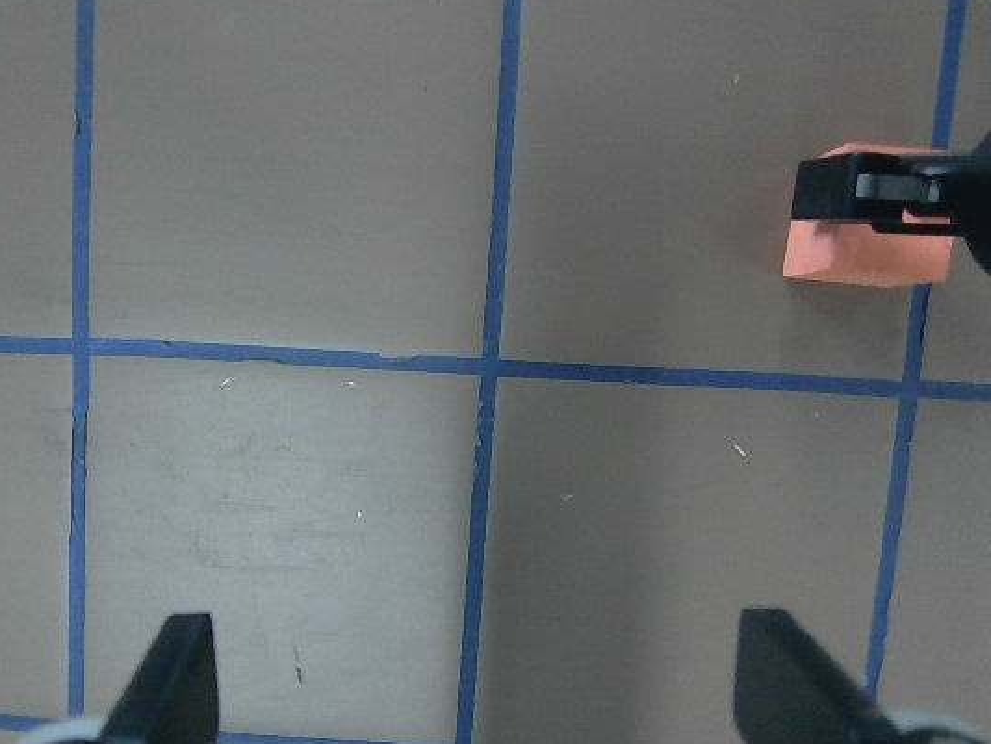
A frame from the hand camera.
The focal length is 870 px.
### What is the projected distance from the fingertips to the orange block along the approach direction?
304 mm

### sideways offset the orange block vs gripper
191 mm to the right

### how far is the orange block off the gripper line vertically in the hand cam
63 mm up

